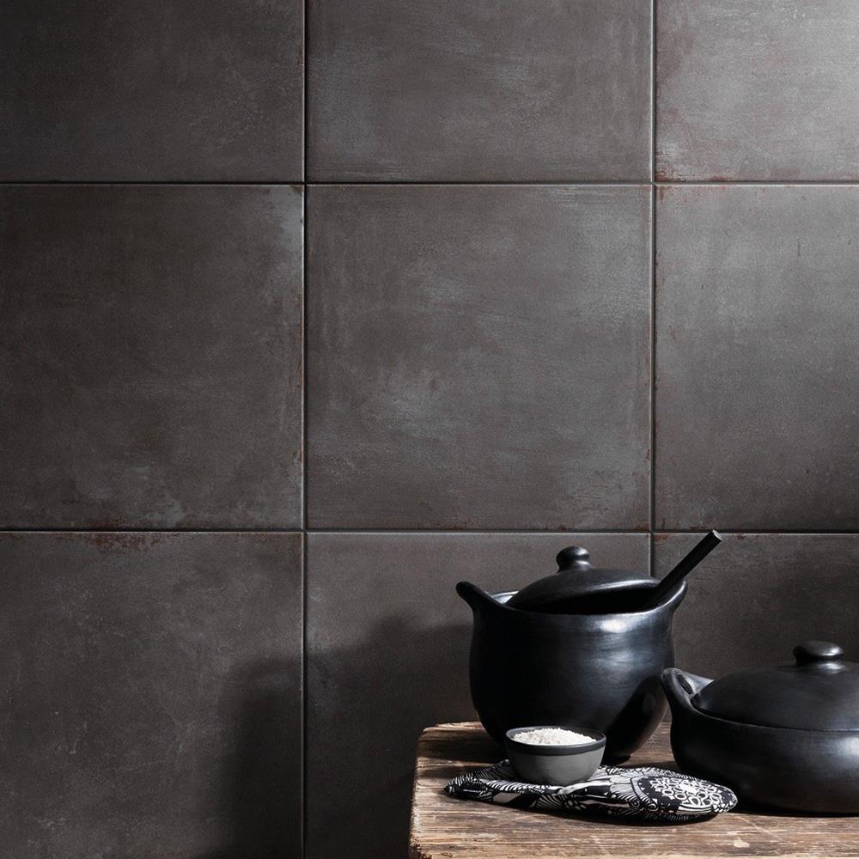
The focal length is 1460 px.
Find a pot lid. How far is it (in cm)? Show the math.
Position in the image: (574, 581)
Edge pixels: (508, 600), (644, 573)
Size in the image = √((644 - 508)² + (600 - 573)²) = 139 px
Real size ≈ 16.3 cm
Distance from the camera = focal length × real size / size in the image = 1460 × 16.3 / 139 = 171.2 cm
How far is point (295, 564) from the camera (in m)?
1.981
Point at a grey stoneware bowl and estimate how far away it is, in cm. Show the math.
Position in the image: (555, 758)
Edge pixels: (507, 756), (601, 758)
Size in the image = √((601 - 507)² + (758 - 756)²) = 94 px
Real size ≈ 10.1 cm
Distance from the camera = focal length × real size / size in the image = 1460 × 10.1 / 94 = 156.9 cm
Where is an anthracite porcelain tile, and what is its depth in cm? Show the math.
Position in the image: (479, 356)
Edge pixels: (412, 185), (546, 528)
Size in the image = √((546 - 412)² + (528 - 185)²) = 368 px
Real size ≈ 49.9 cm
Distance from the camera = focal length × real size / size in the image = 1460 × 49.9 / 368 = 198.0 cm
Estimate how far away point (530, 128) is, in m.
1.985
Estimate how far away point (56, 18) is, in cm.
200.5
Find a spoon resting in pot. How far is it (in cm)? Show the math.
Position in the image: (680, 571)
Edge pixels: (641, 611), (719, 533)
Size in the image = √((719 - 641)² + (611 - 533)²) = 110 px
Real size ≈ 12.9 cm
Distance from the camera = focal length × real size / size in the image = 1460 × 12.9 / 110 = 171.2 cm
